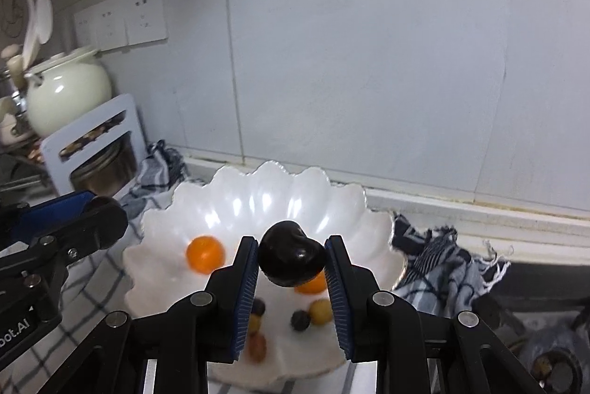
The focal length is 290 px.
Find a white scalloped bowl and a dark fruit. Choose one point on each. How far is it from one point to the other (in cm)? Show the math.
White scalloped bowl: at (241, 204), depth ~ 37.7 cm
Dark fruit: at (290, 259), depth ~ 11.1 cm
Offset in the image plane ~ 6.8 cm
Depth offset = 37.7 - 11.1 = 26.6 cm
Total distance = sqrt(offset in the image plane**2 + depth offset**2) = sqrt(6.8**2 + 26.6**2) = 27.5 cm
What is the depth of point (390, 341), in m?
0.060
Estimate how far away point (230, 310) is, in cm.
7.6
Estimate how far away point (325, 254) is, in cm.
11.5
